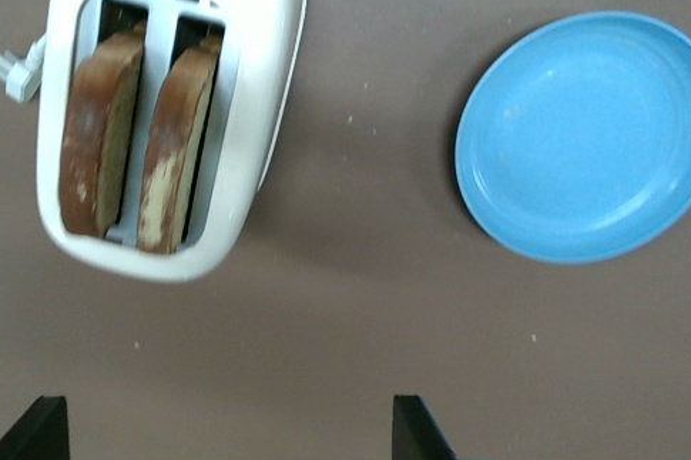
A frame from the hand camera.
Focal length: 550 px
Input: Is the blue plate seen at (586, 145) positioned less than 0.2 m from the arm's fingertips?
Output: No.
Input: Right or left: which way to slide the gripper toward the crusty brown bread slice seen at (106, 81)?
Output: Left.
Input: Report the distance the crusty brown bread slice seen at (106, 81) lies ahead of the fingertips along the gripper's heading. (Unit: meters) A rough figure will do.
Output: 0.10 m.
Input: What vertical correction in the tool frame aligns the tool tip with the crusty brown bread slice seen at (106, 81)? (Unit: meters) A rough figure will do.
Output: 0.11 m up.
